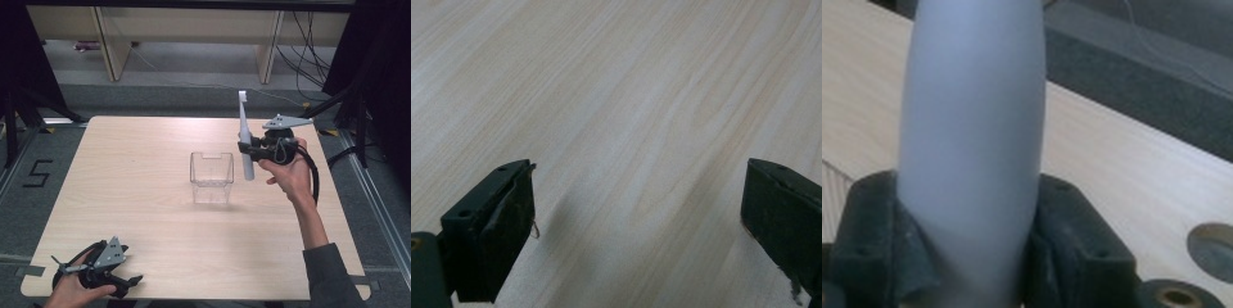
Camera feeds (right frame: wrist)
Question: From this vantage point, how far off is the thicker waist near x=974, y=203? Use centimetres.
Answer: 8.4 cm

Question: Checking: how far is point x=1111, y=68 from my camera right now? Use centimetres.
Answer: 160.1 cm

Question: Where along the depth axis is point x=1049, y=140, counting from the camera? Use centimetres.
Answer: 43.1 cm

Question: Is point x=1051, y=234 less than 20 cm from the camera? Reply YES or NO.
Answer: YES

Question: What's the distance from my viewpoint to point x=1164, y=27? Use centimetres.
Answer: 178.9 cm

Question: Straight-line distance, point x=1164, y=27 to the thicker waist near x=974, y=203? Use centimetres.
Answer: 180.2 cm

